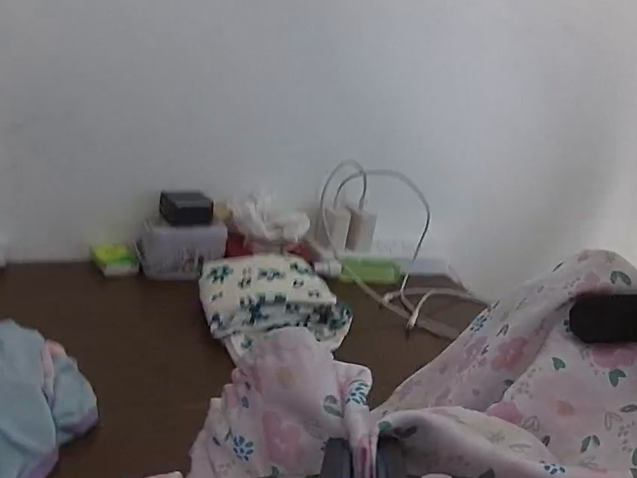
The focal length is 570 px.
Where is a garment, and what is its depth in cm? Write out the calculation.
Pixel: (250, 295)
Edge pixels: (206, 316), (334, 295)
Span in the image = sqrt((334 - 206)^2 + (316 - 295)^2) = 130 px
Actual span: about 13.4 cm
Distance = focal length * actual span / span in the image = 570 * 13.4 / 130 = 58.8 cm
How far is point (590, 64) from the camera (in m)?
0.859
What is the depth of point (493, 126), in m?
0.843
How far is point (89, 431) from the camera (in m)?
0.409
